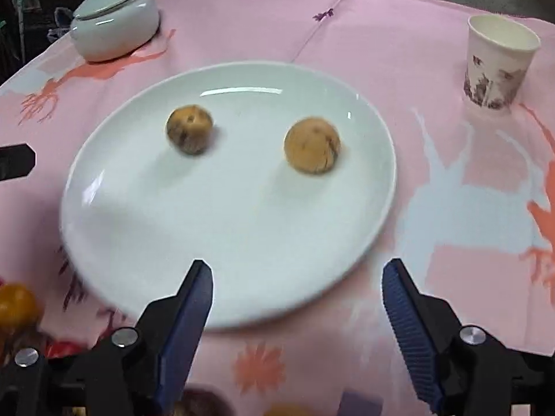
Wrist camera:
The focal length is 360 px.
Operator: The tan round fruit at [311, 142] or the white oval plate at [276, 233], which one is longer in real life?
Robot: The white oval plate
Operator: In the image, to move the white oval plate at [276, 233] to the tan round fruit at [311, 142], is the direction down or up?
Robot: Up
